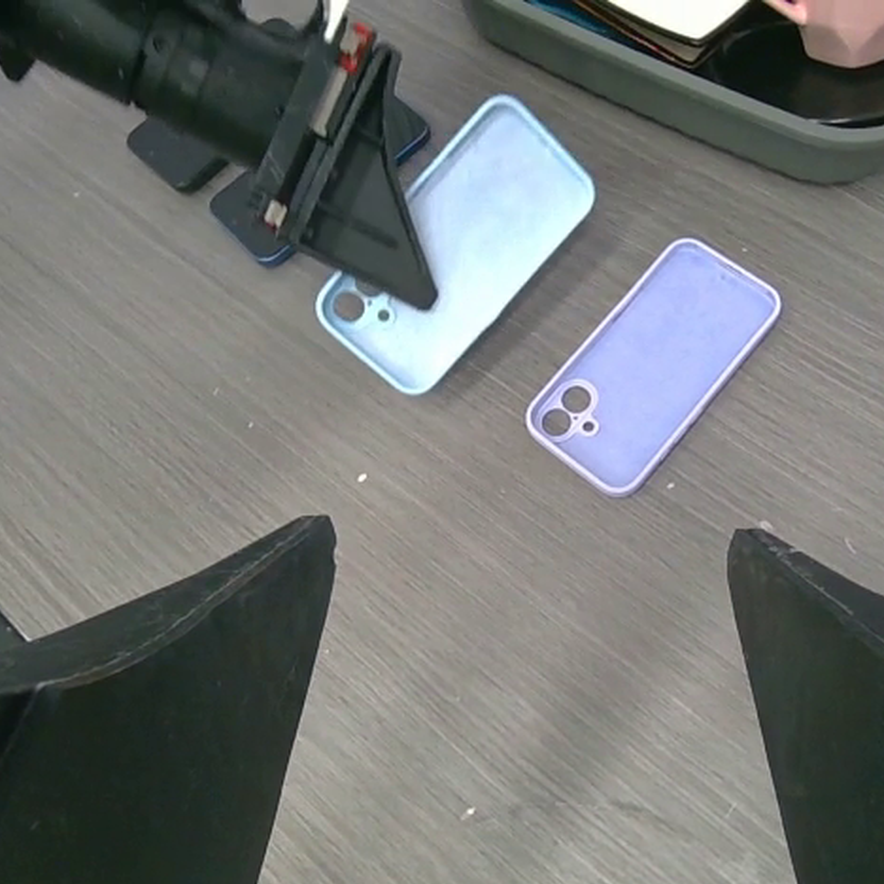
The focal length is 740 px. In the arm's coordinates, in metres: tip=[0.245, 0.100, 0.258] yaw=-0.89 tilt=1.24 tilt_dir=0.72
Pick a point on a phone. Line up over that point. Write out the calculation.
Phone: pixel (407, 127)
Going straight down, the gripper lands at: (589, 656)
Offset right in the picture ~ -0.115 m
Offset up in the picture ~ 0.341 m
Picture right, in the arm's axes = (cos(yaw), sin(yaw)) = (cos(-0.89), sin(-0.89)) = (0.629, -0.777)
Picture up, in the arm's axes = (-sin(yaw), cos(yaw)) = (0.777, 0.629)
Move = offset right * picture right + offset up * picture up = -0.115 * (0.629, -0.777) + 0.341 * (0.777, 0.629) = (0.193, 0.304) m
Target = tip + move = (0.245, 0.100) + (0.193, 0.304) = (0.438, 0.404) m
Distance to move = sqrt(0.193**2 + 0.304**2) = 0.360 m
Lined up before moving (within 0.02 m)? 0.360 >= 0.02, so no
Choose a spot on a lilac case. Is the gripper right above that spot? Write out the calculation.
Lilac case: pixel (696, 316)
Going straight down, the gripper lands at: (589, 656)
Offset right in the picture ~ 0.065 m
Offset up in the picture ~ 0.187 m
Picture right, in the arm's axes = (cos(yaw), sin(yaw)) = (cos(-0.89), sin(-0.89)) = (0.629, -0.777)
Picture up, in the arm's axes = (-sin(yaw), cos(yaw)) = (0.777, 0.629)
Move = offset right * picture right + offset up * picture up = 0.065 * (0.629, -0.777) + 0.187 * (0.777, 0.629) = (0.186, 0.067) m
Target = tip + move = (0.245, 0.100) + (0.186, 0.067) = (0.431, 0.167) m
Distance to move = sqrt(0.186**2 + 0.067**2) = 0.198 m
Lined up (within 0.02 m)? 0.198 >= 0.02, so no
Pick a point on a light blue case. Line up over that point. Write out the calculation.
Light blue case: pixel (503, 197)
Going straight down, the gripper lands at: (589, 656)
Offset right in the picture ~ -0.038 m
Offset up in the picture ~ 0.231 m
Picture right, in the arm's axes = (cos(yaw), sin(yaw)) = (cos(-0.89), sin(-0.89)) = (0.629, -0.777)
Picture up, in the arm's axes = (-sin(yaw), cos(yaw)) = (0.777, 0.629)
Move = offset right * picture right + offset up * picture up = -0.038 * (0.629, -0.777) + 0.231 * (0.777, 0.629) = (0.156, 0.175) m
Target = tip + move = (0.245, 0.100) + (0.156, 0.175) = (0.401, 0.275) m
Distance to move = sqrt(0.156**2 + 0.175**2) = 0.234 m
Lined up before moving (within 0.02 m)? 0.234 >= 0.02, so no
